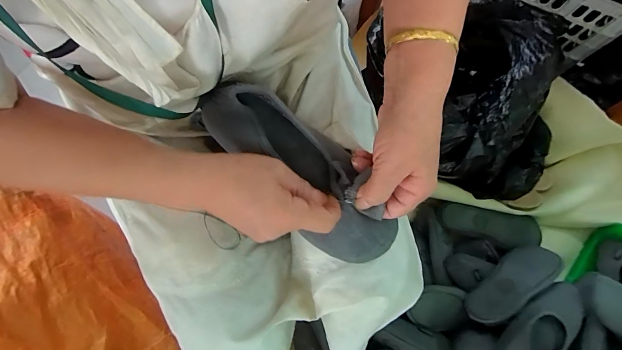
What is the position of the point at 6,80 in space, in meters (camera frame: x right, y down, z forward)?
(-0.242, -0.075, 0.261)

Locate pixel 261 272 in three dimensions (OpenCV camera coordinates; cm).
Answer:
(-5.5, 10.9, 36.9)

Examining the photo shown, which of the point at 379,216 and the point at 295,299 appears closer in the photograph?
the point at 379,216

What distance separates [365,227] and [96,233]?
0.516 m

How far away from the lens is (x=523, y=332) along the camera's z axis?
607mm

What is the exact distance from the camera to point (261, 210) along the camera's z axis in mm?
268

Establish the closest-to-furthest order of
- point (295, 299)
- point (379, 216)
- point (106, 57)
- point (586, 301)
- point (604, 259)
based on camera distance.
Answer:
1. point (106, 57)
2. point (379, 216)
3. point (295, 299)
4. point (586, 301)
5. point (604, 259)

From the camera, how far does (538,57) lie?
53.3 centimetres

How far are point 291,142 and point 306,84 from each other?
0.079m

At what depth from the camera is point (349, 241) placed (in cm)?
31.4

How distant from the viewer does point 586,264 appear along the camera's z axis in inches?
29.41

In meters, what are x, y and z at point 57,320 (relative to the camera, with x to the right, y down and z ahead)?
(-0.353, 0.202, 0.457)

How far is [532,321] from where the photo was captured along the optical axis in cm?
61.8

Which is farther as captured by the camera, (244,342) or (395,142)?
(244,342)

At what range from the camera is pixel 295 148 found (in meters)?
0.354

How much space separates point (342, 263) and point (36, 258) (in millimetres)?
451

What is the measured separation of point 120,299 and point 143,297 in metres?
0.036

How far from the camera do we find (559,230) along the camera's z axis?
0.824 meters

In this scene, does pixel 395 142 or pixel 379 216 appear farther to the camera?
pixel 379 216

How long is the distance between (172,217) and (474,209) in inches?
25.44

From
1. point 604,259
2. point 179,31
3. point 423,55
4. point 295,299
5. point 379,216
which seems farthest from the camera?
point 604,259

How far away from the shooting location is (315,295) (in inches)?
14.68

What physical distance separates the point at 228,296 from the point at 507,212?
0.640 meters
